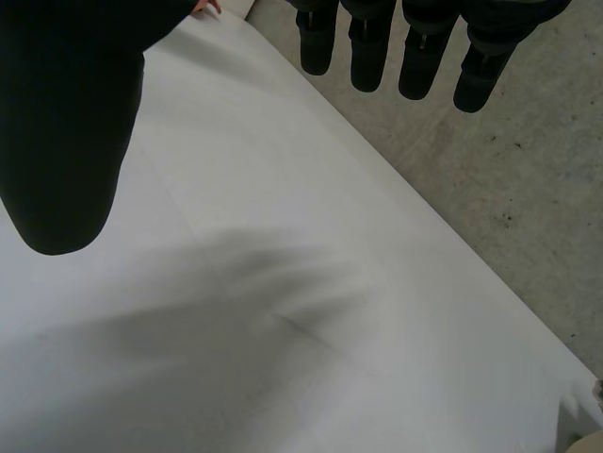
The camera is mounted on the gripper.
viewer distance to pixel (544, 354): 0.461m.
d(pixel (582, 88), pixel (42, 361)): 0.698m.
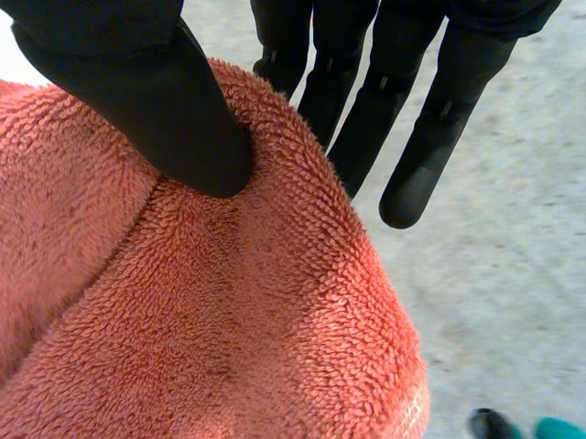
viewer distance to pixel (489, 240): 0.508m.
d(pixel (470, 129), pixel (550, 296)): 0.254m.
